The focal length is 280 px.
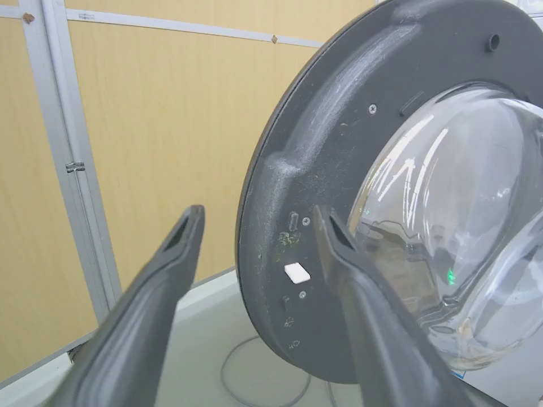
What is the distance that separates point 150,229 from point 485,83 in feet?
2.301

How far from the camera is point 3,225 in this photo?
0.500 meters

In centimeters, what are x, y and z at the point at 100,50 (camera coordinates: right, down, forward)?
(-33.4, -30.0, 51.3)

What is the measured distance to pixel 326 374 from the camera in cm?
32.3

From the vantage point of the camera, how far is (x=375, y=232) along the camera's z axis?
24.3cm

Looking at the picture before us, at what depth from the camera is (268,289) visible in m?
0.252

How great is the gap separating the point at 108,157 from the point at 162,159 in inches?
4.61

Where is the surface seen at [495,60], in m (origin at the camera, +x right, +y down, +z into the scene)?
(0.222, -0.142, 0.265)

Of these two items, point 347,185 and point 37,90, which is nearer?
point 347,185

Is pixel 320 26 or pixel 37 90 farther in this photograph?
pixel 320 26

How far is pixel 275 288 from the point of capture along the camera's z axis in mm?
255

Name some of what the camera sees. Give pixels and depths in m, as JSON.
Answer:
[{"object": "washing machine door", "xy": [323, 142], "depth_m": 0.224}]

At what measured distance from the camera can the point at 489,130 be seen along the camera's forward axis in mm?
239

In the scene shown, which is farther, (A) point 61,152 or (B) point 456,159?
(A) point 61,152

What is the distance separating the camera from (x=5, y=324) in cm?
55.6

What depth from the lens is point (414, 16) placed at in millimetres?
220

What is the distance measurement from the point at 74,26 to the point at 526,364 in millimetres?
1062

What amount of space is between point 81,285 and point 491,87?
0.830 m
